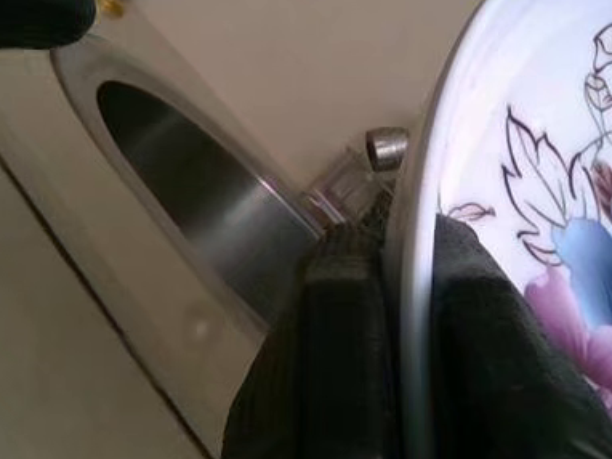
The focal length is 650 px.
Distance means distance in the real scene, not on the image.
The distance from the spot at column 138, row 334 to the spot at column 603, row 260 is seventeen centimetres.
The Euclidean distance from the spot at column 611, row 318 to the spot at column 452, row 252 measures eight centimetres.
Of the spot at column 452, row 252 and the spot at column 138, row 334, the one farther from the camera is the spot at column 138, row 334.
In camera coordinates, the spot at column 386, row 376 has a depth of six centimetres.
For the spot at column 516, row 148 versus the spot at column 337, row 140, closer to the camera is the spot at column 516, row 148.
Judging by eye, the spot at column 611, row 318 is thirteen centimetres from the camera.
